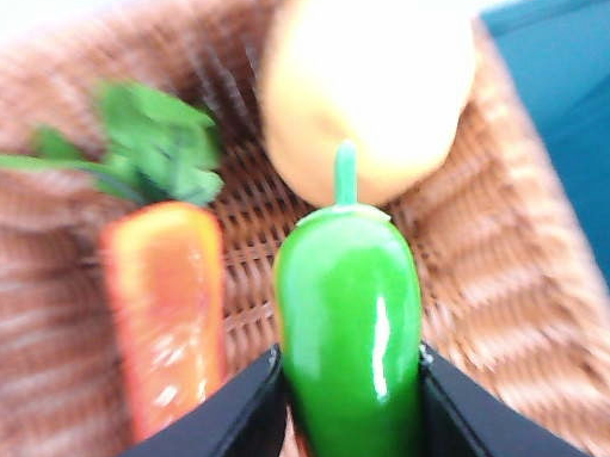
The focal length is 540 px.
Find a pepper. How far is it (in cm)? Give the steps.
Location: (352, 358)
Endpoints: (282, 344), (420, 338)
Size in the image = √((420 − 282)² + (344 − 338)²) = 138 px
True size ≈ 2.7 cm
Depth = focal length × true size / size in the image = 540 × 2.7 / 138 = 10.6 cm
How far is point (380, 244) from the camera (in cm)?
10.2
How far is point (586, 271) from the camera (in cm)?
17.8
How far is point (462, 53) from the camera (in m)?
0.156
